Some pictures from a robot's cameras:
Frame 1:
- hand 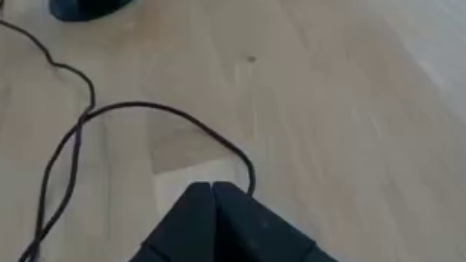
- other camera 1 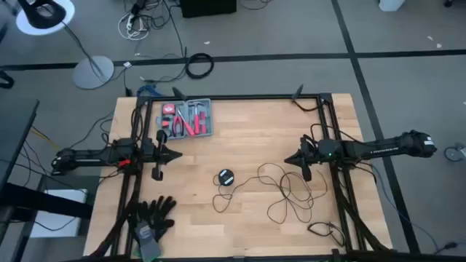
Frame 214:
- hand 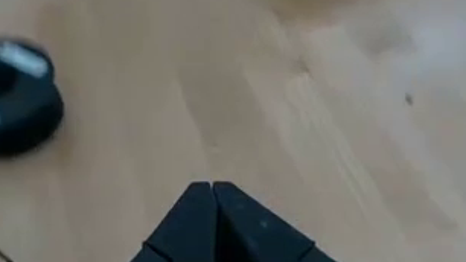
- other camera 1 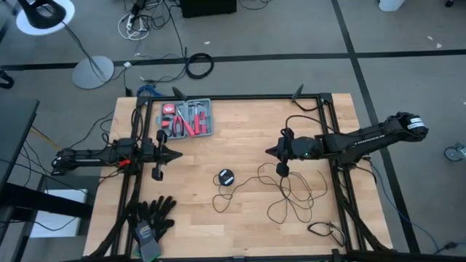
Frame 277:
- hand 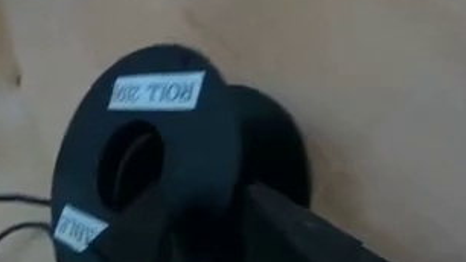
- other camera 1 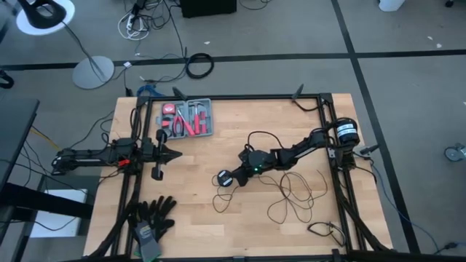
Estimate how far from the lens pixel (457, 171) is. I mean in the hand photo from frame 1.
20.4 cm
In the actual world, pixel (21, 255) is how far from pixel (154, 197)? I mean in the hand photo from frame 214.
7.6 cm
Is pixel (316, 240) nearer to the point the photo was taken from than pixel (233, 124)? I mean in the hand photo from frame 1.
yes
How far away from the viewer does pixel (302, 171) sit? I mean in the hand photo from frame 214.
29.4 cm
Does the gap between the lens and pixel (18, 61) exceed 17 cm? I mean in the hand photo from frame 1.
yes
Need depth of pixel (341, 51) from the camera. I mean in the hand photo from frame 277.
13.6 cm
